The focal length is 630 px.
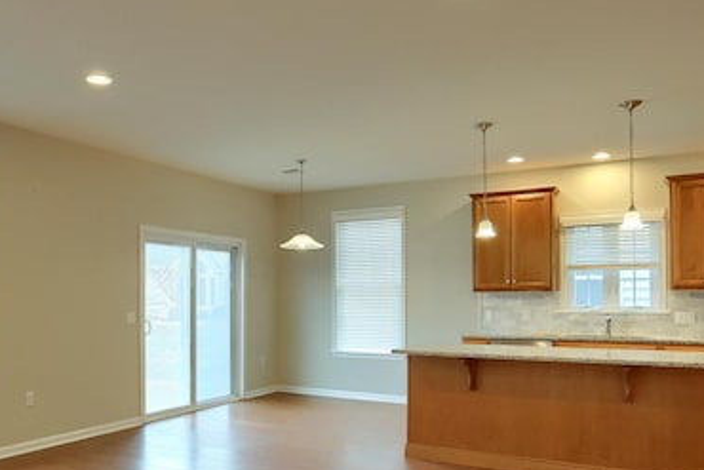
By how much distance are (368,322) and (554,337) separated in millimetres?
2218

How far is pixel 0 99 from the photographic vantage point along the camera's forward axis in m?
4.27

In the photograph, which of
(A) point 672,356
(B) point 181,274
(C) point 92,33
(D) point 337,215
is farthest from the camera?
(D) point 337,215

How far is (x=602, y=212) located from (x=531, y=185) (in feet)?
2.44

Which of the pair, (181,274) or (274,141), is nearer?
(274,141)

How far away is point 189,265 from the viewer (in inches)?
273

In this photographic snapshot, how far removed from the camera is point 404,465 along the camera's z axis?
15.9 ft

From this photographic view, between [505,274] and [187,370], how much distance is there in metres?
3.58

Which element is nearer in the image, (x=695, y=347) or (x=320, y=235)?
(x=695, y=347)

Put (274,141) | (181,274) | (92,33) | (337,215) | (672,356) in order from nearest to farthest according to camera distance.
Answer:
(92,33)
(672,356)
(274,141)
(181,274)
(337,215)

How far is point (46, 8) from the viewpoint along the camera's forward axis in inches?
118

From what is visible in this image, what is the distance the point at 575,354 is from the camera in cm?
477

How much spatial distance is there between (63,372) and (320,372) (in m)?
3.66

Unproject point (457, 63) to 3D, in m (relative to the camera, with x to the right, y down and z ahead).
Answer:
(0.60, -1.00, 4.03)

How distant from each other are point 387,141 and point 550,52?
213 centimetres

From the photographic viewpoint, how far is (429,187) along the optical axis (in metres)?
7.70

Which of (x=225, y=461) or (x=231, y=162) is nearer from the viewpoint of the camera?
(x=225, y=461)

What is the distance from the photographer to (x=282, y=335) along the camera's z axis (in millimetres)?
8410

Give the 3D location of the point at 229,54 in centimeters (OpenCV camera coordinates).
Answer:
(-72, -103, 368)

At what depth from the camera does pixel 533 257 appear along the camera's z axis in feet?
22.7

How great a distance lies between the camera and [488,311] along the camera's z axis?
7.29 meters

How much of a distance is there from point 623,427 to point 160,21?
13.0ft

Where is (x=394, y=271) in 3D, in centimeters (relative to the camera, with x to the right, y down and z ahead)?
(49, 45, 780)
